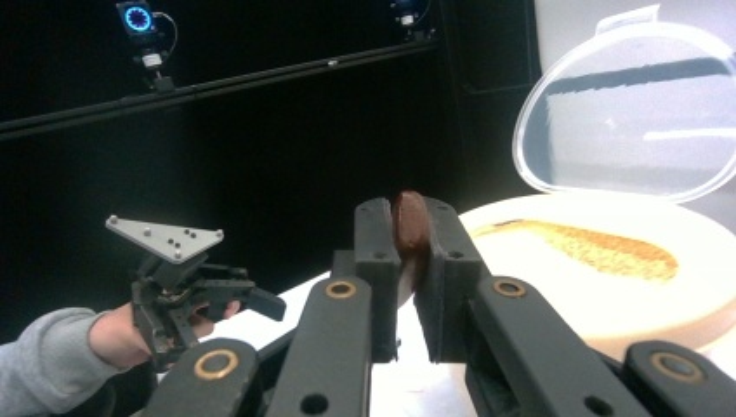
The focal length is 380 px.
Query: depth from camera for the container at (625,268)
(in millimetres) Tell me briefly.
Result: About 267 mm from the camera.
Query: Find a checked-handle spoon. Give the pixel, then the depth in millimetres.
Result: This photo doesn't show any checked-handle spoon.
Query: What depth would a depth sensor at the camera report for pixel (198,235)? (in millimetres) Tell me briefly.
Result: Roughly 349 mm.
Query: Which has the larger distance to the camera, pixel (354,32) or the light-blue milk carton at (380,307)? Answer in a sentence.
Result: This photo doesn't show any light-blue milk carton.
